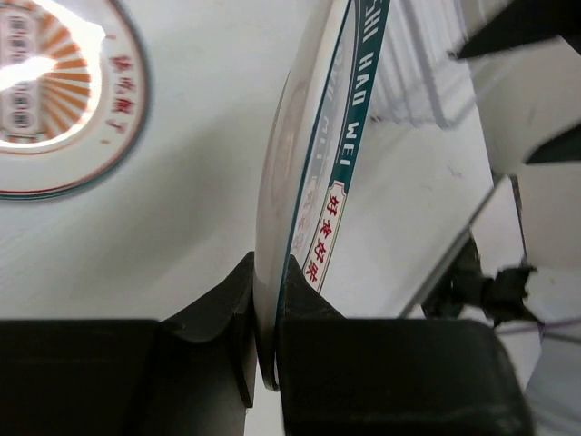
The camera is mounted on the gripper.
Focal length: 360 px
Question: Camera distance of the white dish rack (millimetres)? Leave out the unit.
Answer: 541

